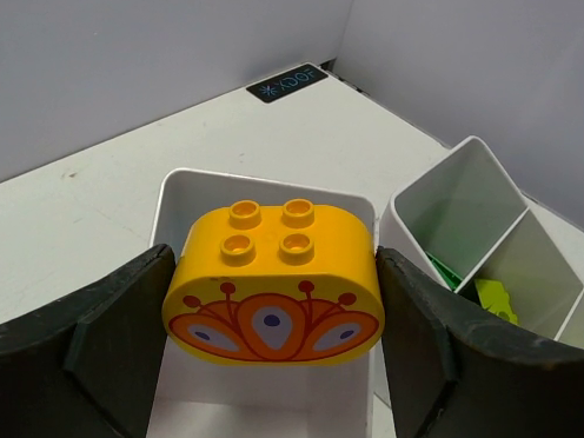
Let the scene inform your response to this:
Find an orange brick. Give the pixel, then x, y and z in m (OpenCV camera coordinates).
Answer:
(273,260), at (-0.005, 0.011, 0.123)

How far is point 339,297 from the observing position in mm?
123

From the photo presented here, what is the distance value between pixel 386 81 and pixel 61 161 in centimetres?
38.8

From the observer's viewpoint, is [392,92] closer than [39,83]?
No

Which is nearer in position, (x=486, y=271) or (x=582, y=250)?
(x=486, y=271)

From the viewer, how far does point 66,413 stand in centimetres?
7.9

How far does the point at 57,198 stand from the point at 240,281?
27.6 centimetres

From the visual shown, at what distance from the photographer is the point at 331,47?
58.5 cm

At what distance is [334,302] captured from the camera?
124 mm

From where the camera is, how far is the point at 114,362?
100mm

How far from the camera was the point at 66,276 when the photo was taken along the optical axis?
302 mm

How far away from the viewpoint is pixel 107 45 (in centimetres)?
34.1

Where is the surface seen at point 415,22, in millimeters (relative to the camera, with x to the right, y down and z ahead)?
(139, -222, 515)

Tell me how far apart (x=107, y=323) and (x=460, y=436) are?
6.9cm

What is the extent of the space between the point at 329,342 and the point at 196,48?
1.148 ft

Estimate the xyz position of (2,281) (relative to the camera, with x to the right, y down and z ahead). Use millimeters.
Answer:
(-182, 40, 290)

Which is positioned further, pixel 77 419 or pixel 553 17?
pixel 553 17

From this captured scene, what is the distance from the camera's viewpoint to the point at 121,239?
330mm
